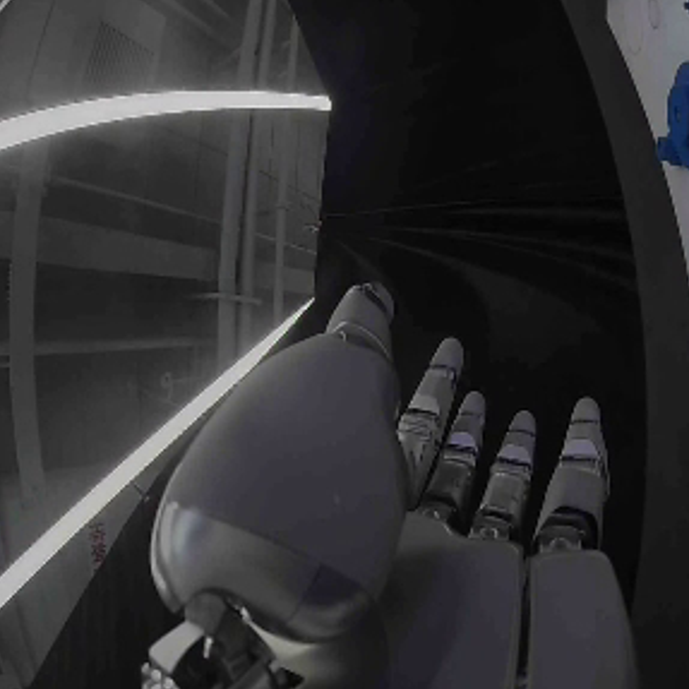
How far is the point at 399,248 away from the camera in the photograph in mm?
1187

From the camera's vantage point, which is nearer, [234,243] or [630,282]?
[630,282]

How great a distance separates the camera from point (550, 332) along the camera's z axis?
0.74m

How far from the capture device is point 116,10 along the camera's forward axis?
1.47 m

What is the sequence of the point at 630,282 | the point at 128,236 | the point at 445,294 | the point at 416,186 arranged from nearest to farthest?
the point at 630,282 < the point at 445,294 < the point at 416,186 < the point at 128,236

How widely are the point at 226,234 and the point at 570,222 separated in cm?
211.0

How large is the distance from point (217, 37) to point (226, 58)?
18.2cm

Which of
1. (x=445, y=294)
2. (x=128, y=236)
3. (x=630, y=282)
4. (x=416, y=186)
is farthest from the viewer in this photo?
(x=128, y=236)

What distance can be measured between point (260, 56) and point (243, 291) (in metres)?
1.59

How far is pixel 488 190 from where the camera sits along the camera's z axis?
110.9cm

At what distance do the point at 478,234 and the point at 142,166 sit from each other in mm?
2192

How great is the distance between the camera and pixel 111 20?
1.46 m

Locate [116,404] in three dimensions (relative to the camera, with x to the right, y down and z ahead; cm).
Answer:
(-165.6, 37.3, 201.0)

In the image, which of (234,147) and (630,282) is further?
(234,147)

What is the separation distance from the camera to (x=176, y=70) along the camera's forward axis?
1.93 m

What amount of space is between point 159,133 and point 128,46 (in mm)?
599

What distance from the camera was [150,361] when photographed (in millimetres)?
2069

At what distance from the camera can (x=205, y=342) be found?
2297 millimetres

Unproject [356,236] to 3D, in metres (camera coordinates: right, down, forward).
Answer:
(0.051, -0.374, 1.362)

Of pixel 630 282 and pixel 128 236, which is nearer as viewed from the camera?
pixel 630 282

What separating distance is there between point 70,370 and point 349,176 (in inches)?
81.16

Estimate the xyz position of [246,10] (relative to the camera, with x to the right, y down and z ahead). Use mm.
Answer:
(-901, -2370, 2197)

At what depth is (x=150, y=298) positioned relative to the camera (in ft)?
6.74
